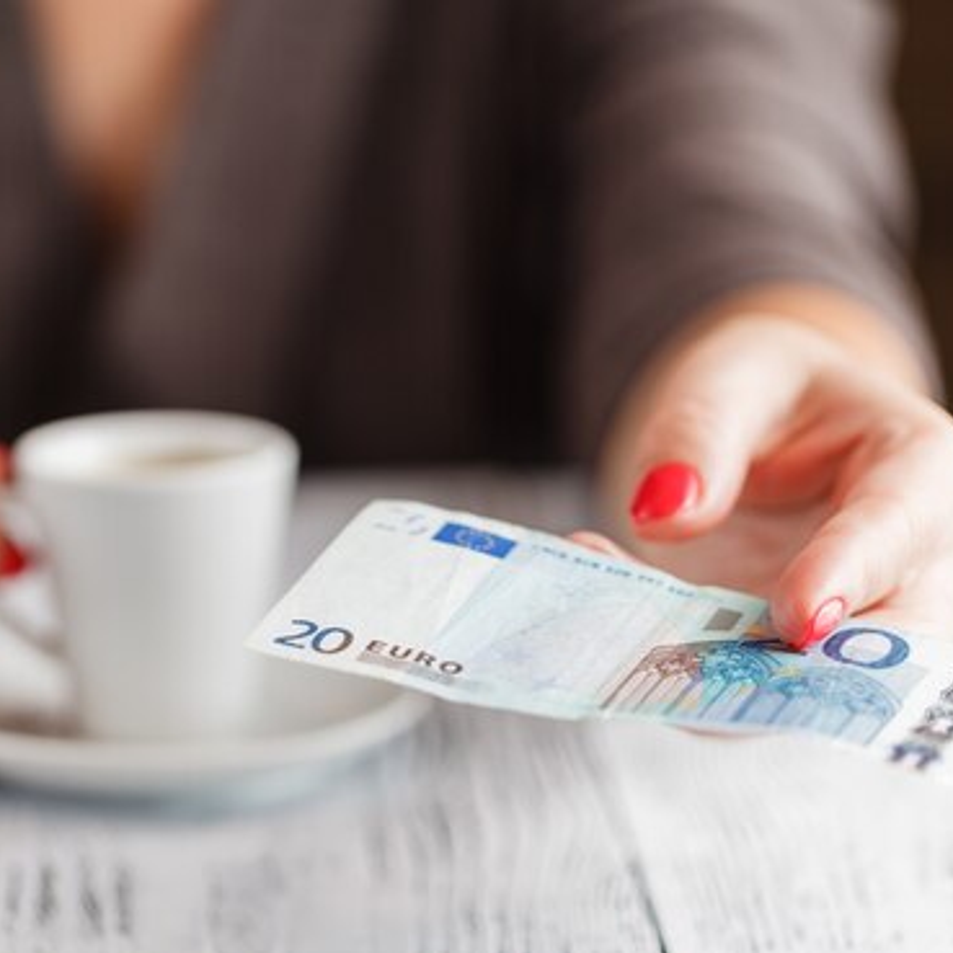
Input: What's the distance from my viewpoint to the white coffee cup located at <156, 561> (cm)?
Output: 68.4
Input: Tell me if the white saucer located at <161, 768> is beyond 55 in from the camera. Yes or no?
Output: No
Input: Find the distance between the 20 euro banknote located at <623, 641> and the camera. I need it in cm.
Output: 57.5
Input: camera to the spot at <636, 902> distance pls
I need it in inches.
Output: 24.8
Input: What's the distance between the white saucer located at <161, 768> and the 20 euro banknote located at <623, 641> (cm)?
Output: 12.7
